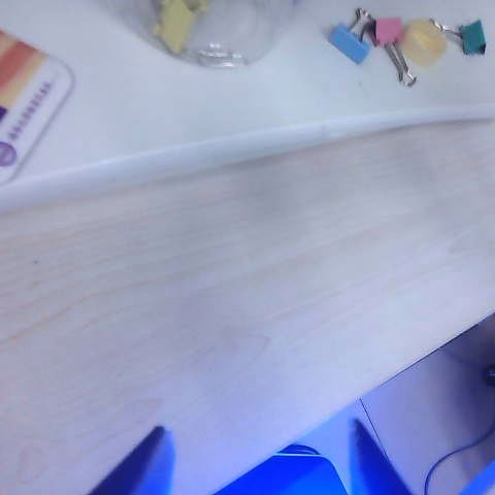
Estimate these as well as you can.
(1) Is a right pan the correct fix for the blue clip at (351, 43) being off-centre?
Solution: yes
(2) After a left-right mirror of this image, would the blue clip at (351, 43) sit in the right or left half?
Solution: left
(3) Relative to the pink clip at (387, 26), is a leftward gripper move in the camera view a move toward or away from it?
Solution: away from
